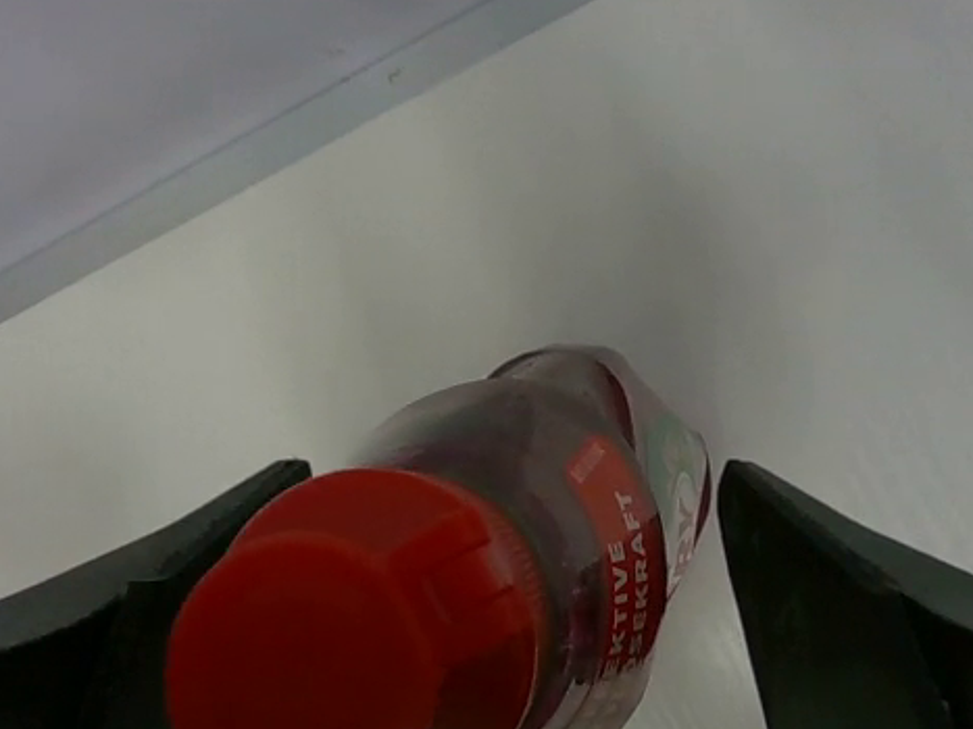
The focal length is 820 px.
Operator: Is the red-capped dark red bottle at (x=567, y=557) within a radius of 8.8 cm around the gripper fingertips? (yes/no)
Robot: Yes
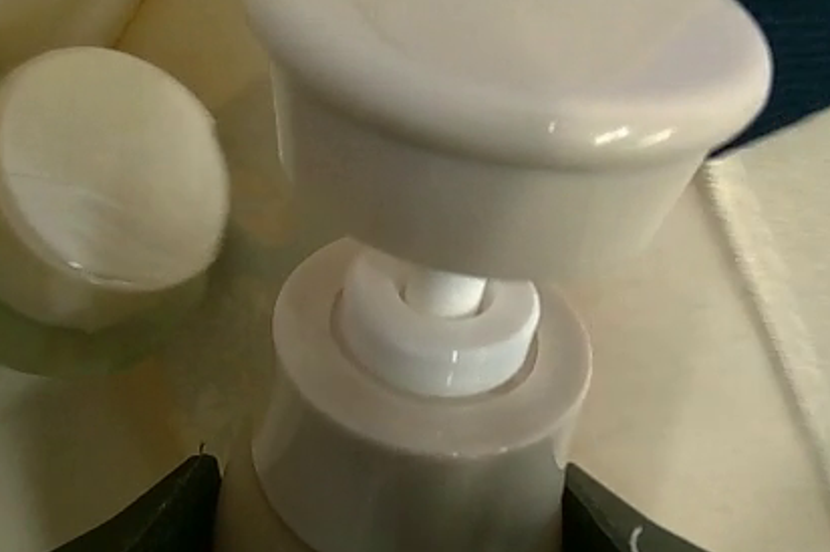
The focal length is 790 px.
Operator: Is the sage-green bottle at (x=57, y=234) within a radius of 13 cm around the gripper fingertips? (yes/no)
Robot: Yes
